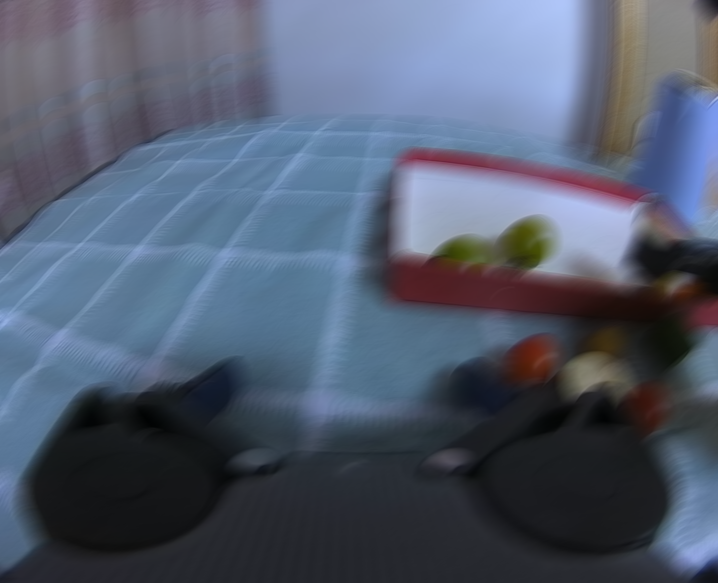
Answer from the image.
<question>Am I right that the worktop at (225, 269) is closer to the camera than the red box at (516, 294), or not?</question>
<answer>no</answer>
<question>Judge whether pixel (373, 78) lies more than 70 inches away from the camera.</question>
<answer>no</answer>
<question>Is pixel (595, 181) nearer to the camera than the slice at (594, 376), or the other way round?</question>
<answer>the slice at (594, 376)</answer>
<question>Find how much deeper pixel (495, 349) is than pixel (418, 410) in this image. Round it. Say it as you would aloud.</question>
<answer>one inch</answer>
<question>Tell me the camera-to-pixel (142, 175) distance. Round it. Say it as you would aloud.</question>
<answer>fifteen inches</answer>
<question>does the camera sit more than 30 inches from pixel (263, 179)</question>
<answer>no</answer>
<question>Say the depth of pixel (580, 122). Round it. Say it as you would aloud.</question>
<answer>thirty-one inches</answer>
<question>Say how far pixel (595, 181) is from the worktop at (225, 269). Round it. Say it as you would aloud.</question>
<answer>fifteen inches</answer>
